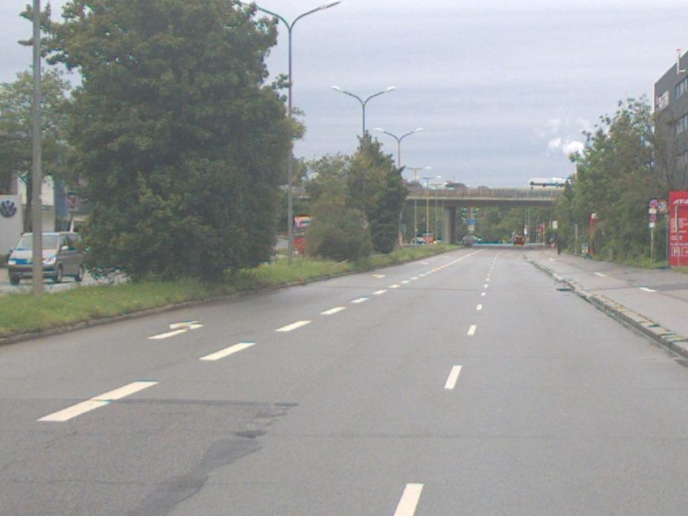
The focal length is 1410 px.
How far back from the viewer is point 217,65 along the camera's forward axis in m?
34.1

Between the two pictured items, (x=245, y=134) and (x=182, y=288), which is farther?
(x=245, y=134)

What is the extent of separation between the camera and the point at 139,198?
3424 centimetres

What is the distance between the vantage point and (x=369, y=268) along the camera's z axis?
2880 inches

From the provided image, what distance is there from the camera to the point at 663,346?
20.4m

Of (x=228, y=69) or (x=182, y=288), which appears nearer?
(x=182, y=288)

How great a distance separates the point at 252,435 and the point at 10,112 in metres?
71.2

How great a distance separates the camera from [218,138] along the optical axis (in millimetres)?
38158

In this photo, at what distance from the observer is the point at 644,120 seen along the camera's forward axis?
7309 centimetres

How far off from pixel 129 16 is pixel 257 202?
759cm

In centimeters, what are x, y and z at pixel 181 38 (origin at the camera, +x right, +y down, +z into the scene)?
(-368, -480, 3311)

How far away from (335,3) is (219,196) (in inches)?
953

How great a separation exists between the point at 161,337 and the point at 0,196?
59.9 meters

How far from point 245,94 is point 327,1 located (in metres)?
22.4

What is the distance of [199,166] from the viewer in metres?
33.9

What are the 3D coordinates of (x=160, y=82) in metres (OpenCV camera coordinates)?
(-4.24, -3.92, 33.86)

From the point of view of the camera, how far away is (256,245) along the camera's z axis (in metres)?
42.0

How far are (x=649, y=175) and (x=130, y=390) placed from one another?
66067 mm

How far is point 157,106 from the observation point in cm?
3459

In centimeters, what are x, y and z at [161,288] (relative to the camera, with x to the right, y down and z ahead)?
(-399, 65, 3225)
